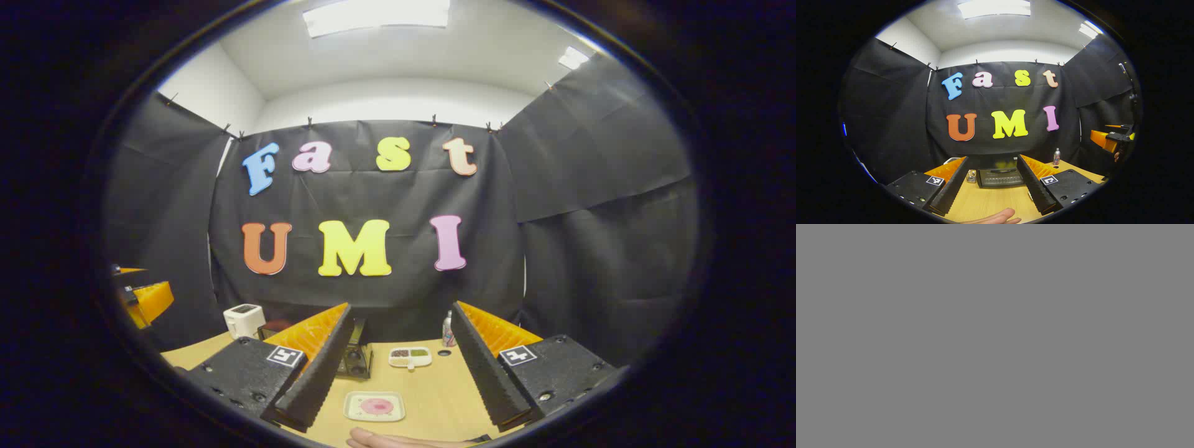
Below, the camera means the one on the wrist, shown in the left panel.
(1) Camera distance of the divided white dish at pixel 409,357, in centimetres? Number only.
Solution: 61.2
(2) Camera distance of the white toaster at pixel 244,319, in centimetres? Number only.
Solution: 56.8
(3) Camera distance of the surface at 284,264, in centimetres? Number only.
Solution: 87.2
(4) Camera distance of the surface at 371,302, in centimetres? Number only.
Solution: 88.7
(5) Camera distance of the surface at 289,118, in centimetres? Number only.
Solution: 128.1
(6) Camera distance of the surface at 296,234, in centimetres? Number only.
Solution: 90.3
